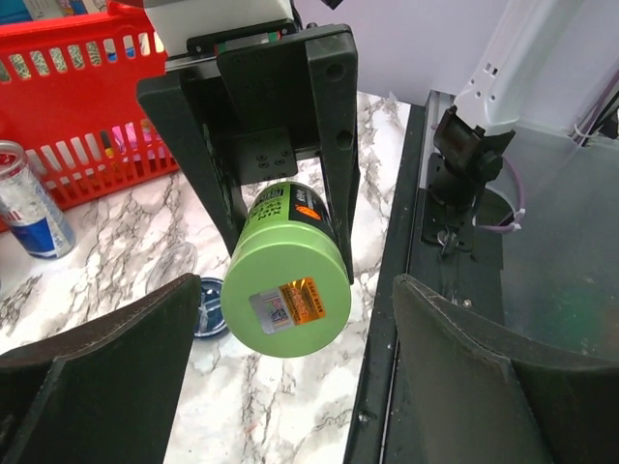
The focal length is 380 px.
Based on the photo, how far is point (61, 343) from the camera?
0.08m

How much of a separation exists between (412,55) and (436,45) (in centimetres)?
4.6

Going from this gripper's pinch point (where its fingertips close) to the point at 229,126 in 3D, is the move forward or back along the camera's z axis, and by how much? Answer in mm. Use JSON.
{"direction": "forward", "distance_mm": 55}

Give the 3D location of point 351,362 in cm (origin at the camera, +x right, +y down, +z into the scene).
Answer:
(4.3, 13.5, 40.7)

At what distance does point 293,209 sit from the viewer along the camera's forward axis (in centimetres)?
17.1

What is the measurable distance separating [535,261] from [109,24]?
575mm

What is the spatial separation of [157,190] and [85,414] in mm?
493

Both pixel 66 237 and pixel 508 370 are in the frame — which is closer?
pixel 508 370

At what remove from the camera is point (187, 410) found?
35.9 centimetres

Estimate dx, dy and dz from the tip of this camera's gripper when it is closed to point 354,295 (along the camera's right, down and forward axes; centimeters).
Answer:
(5.8, 5.2, 31.0)

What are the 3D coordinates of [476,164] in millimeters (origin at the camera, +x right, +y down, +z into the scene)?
(205, -90, 472)

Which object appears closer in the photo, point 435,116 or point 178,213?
point 178,213

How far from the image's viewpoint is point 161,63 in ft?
1.34

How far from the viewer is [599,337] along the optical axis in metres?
0.46

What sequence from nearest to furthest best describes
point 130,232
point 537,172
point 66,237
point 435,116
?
point 66,237 < point 130,232 < point 537,172 < point 435,116

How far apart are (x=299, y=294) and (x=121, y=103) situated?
385mm

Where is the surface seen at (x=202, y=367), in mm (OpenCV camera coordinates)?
(-112, 134, 385)

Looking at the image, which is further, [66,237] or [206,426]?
[66,237]

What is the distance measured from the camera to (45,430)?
6.5 cm

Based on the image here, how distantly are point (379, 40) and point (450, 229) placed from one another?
0.42m

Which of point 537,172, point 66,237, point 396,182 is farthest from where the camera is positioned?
point 537,172

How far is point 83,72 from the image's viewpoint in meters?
0.37

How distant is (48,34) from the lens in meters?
0.32

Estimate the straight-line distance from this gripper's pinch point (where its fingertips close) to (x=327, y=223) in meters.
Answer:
0.04

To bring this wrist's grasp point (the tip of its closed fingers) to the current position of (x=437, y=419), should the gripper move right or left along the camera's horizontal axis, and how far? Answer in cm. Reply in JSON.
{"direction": "right", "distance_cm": 4.0}

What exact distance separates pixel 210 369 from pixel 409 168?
433 mm

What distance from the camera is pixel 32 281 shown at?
42.2cm
